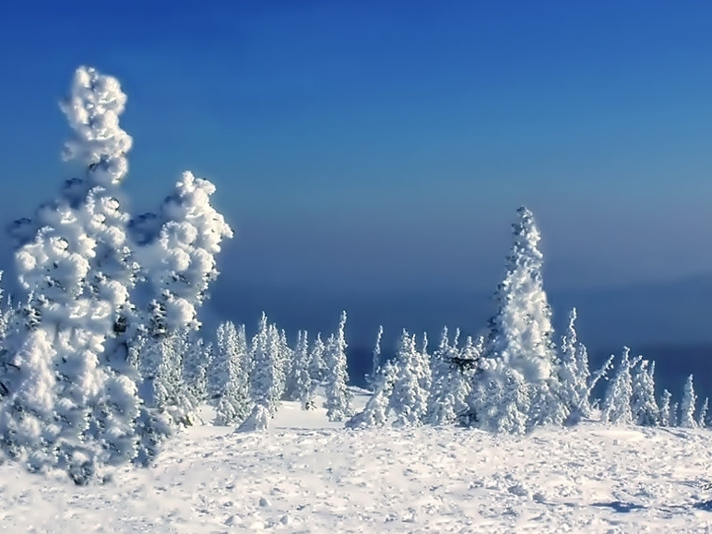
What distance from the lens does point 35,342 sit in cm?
2222

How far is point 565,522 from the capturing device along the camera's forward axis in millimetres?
21367

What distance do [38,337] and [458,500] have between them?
11.7 m

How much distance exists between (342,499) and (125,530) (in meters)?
6.10

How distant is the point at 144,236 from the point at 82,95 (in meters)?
3.92

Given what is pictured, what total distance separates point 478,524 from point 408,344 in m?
58.0

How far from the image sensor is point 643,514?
74.3 feet

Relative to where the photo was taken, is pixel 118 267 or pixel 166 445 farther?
pixel 166 445

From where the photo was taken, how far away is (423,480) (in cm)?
2571

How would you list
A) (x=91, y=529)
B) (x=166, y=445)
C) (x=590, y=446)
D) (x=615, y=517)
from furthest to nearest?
(x=590, y=446)
(x=166, y=445)
(x=615, y=517)
(x=91, y=529)

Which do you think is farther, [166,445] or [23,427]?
[166,445]

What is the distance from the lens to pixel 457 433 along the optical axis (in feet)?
112

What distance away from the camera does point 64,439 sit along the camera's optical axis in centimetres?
2280

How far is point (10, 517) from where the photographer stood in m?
19.1

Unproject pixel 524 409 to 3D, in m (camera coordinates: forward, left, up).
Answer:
(39.79, -7.84, -6.62)

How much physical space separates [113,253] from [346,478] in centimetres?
910

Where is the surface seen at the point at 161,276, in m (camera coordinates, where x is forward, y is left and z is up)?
(23.27, 5.13, -0.24)

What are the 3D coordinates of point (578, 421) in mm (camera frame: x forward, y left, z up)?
(40331, -10554, -7347)

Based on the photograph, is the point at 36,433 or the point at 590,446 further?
the point at 590,446

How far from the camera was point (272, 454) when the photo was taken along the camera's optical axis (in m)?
28.3

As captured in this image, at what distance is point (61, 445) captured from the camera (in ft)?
75.0

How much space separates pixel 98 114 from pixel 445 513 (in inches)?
525

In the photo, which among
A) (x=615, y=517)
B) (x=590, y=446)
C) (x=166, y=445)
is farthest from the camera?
(x=590, y=446)
